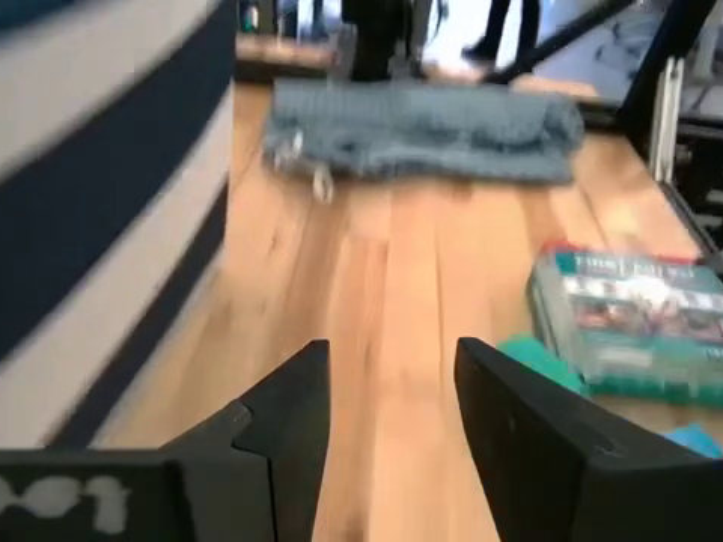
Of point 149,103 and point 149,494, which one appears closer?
point 149,494

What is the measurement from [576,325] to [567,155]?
0.349m

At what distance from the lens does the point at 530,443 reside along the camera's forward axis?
72 mm

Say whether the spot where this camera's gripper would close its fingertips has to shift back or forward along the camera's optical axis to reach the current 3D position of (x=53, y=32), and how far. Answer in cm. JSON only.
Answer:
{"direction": "forward", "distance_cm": 2.9}

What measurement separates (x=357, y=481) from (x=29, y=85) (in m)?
0.250

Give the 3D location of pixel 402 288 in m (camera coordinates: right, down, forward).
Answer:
(0.035, 0.015, 0.415)

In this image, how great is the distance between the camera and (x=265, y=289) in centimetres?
39.7

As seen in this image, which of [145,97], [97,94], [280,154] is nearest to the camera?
[97,94]

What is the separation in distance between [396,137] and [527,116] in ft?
0.557

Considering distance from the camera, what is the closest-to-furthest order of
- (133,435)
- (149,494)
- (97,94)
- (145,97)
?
1. (149,494)
2. (97,94)
3. (145,97)
4. (133,435)

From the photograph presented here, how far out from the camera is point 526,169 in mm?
568

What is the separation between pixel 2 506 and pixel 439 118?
1.923 feet

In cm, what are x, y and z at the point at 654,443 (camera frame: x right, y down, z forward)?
(3.7, 2.2, 6.2)

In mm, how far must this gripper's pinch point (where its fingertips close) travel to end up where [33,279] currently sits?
125

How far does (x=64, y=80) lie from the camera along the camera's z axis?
0.147 meters

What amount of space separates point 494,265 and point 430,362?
0.137 metres

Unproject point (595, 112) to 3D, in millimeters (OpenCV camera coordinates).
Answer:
(334, -227, 699)

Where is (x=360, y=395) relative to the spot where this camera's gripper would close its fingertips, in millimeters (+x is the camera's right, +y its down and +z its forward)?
(-9, 64, 222)

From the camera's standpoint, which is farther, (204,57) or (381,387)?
(381,387)

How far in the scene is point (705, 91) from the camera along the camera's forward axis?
2478 millimetres

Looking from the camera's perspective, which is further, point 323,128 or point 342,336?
point 323,128

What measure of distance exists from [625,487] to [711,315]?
1.247 feet

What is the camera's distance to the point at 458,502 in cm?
28.4

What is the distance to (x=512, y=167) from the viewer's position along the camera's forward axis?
1.858ft

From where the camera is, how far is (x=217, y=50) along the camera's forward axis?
0.849ft

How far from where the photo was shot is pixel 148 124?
20.4 centimetres

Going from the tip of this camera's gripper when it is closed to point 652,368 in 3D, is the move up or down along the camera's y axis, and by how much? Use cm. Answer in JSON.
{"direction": "down", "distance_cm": 4.5}
